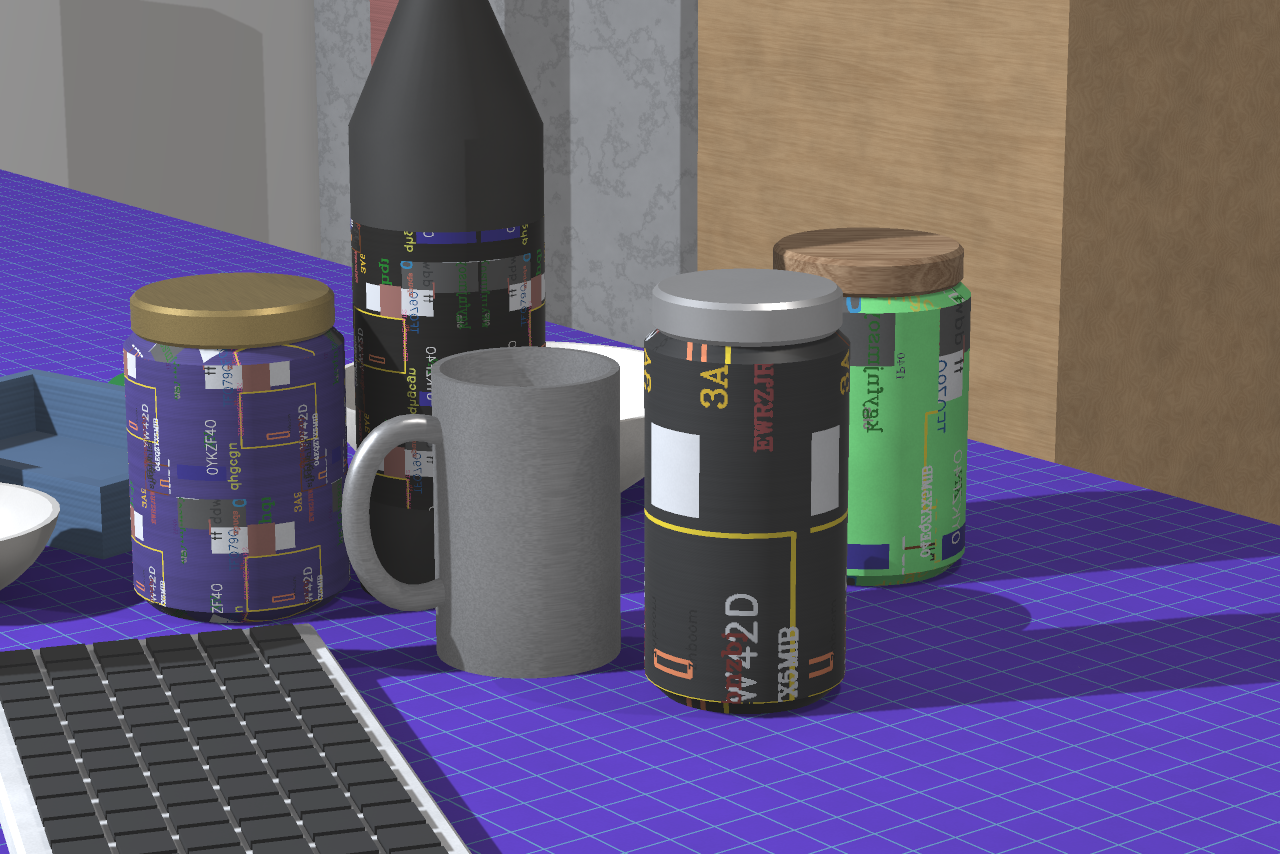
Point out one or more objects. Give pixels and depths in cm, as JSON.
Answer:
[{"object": "mug", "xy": [511, 511], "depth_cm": 107.9}]

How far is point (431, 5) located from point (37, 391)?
392 millimetres

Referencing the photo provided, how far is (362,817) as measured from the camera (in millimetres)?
923

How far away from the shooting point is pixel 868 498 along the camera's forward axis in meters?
1.190

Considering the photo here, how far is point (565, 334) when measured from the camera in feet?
5.474

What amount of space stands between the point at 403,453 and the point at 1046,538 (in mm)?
287

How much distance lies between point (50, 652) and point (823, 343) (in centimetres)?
29.8

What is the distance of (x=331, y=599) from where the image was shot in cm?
118.3

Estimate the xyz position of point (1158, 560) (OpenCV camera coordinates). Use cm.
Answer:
(21.5, 5.5, 123.9)

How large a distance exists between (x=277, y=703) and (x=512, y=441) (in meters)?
0.130

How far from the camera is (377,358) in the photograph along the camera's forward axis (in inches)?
45.78

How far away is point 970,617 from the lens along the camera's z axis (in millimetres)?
1164

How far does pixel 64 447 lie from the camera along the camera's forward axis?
4.635ft

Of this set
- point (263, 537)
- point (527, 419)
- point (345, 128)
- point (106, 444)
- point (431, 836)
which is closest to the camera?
point (431, 836)

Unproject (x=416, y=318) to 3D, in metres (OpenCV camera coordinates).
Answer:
(-0.086, -0.042, 1.149)

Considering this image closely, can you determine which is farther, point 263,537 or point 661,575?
point 263,537

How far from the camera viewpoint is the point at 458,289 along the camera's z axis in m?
1.146

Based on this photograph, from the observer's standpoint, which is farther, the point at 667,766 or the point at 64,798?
the point at 667,766
